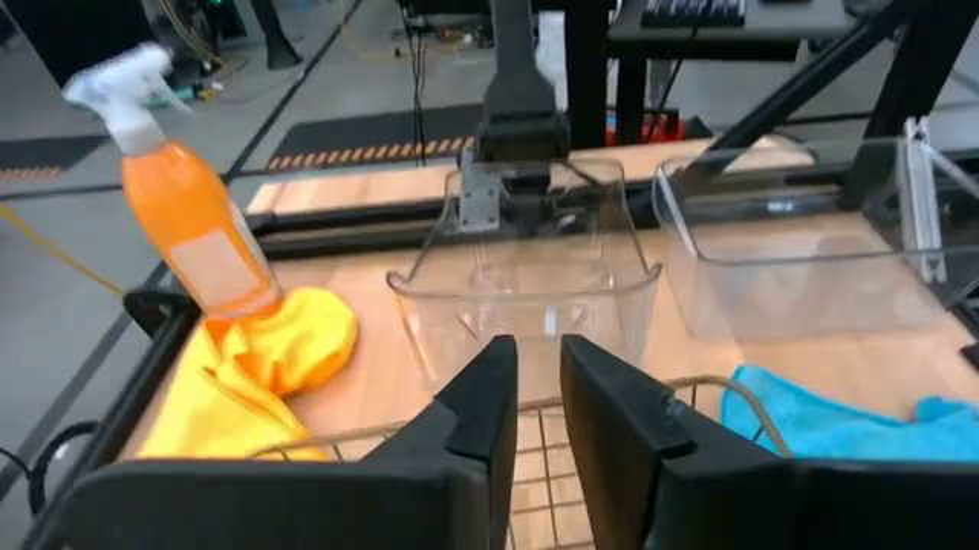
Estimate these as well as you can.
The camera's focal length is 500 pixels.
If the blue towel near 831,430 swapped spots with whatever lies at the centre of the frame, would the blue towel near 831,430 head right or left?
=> left
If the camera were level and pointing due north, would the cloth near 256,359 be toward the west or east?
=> west
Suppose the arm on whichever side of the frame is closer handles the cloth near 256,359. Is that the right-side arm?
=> no
